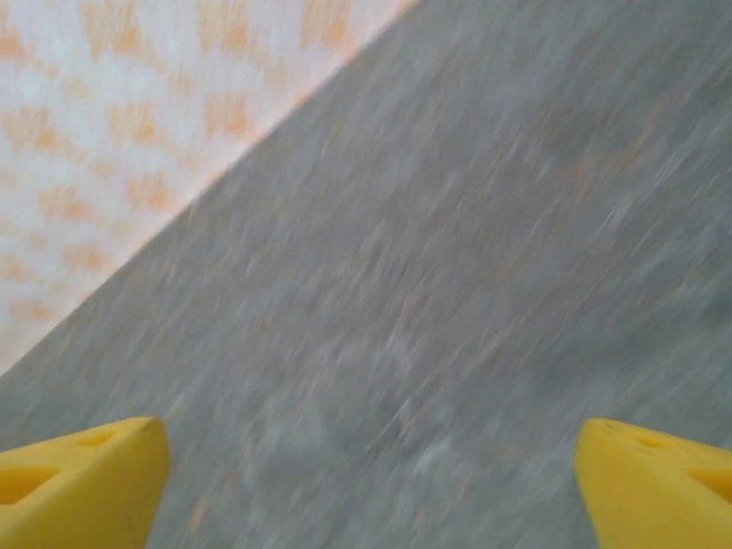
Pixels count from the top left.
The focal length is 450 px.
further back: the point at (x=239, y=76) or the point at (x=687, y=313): point at (x=239, y=76)
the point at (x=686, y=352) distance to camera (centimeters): 19.5
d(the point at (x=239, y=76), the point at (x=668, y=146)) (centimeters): 38.1
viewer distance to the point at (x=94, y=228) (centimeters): 54.3
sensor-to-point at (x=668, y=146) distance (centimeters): 23.2
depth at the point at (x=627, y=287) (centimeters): 21.9
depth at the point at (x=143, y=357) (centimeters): 46.8
